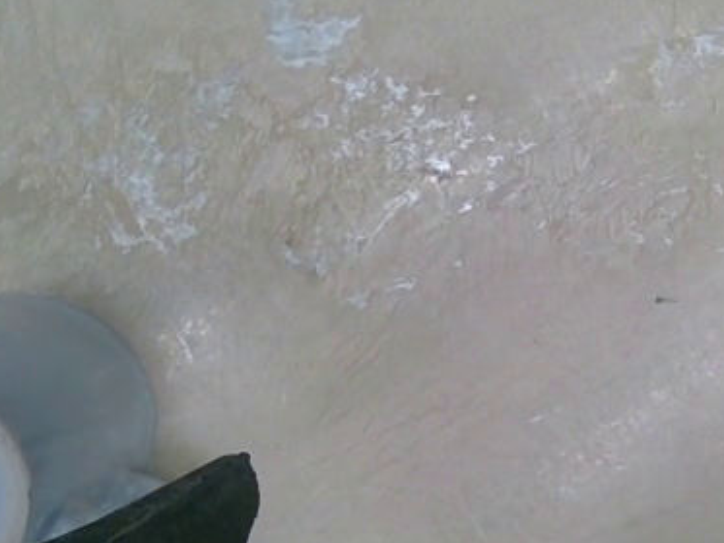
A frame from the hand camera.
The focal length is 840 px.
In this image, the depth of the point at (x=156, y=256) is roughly 317 mm.
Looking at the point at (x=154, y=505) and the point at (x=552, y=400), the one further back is the point at (x=552, y=400).
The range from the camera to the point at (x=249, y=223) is 318 mm.
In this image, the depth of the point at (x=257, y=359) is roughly 319 mm.
